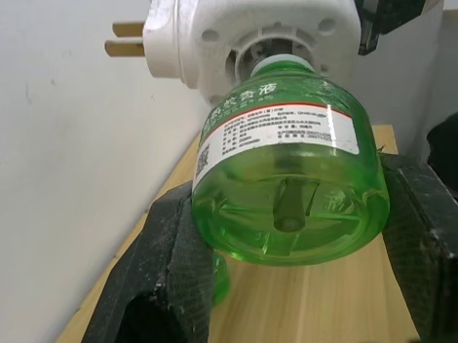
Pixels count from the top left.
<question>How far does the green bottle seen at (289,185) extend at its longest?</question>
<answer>My estimate is 2 in.</answer>
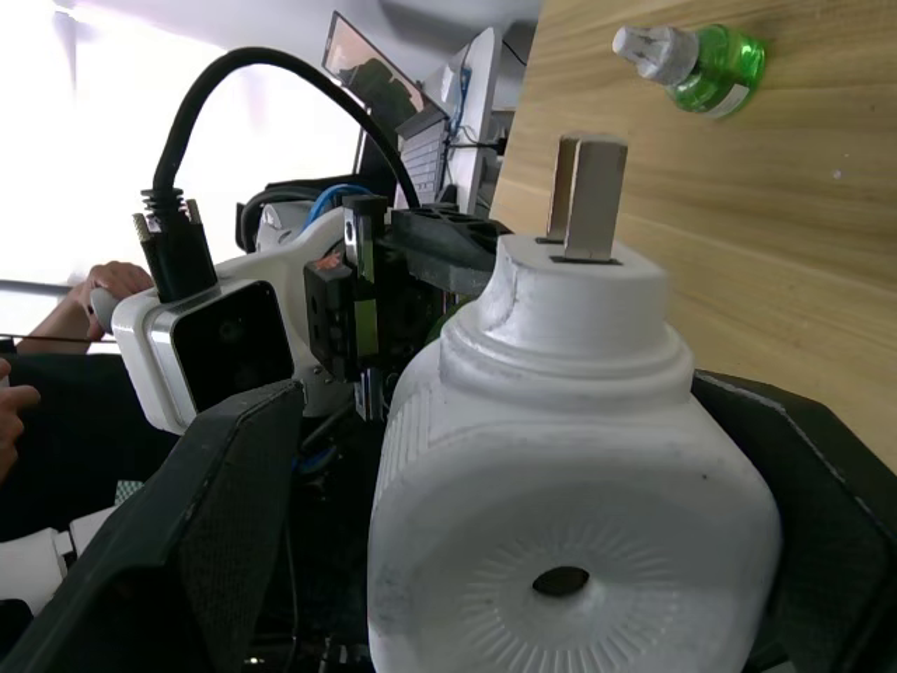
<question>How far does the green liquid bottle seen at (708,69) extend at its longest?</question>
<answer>My estimate is 3 in.</answer>
